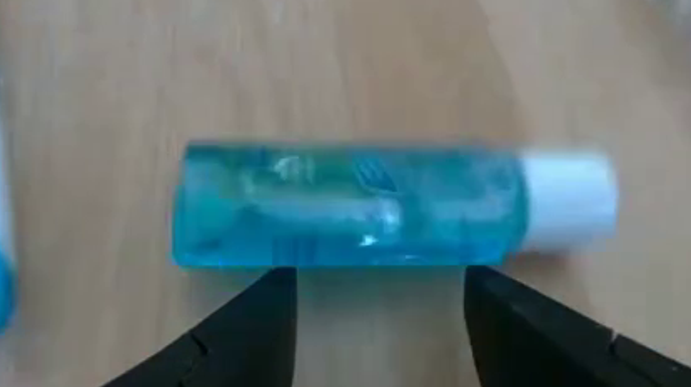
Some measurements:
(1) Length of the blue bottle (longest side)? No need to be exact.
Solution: The object referred to as the blue bottle is roughly 9 centimetres long.
